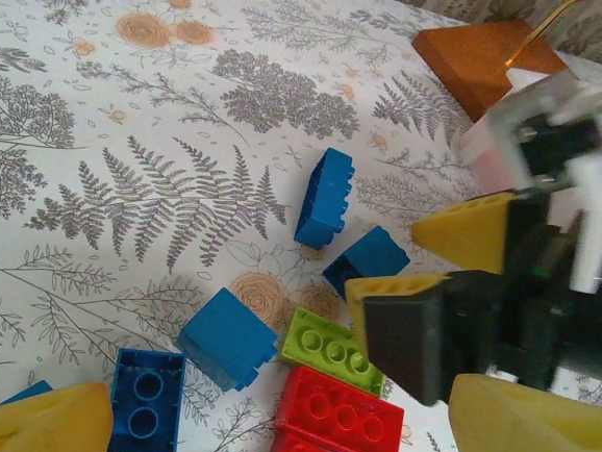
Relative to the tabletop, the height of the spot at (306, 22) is 0.0 cm.
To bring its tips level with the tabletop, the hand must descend 13.2 cm.
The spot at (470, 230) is 6.4 cm above the tabletop.
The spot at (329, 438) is 2.0 cm above the tabletop.
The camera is 22.5 cm above the tabletop.
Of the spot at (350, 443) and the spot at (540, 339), the spot at (540, 339) is higher.
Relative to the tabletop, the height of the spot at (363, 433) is 2.2 cm.
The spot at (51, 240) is 0.0 cm above the tabletop.
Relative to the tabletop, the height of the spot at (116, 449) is 1.8 cm.
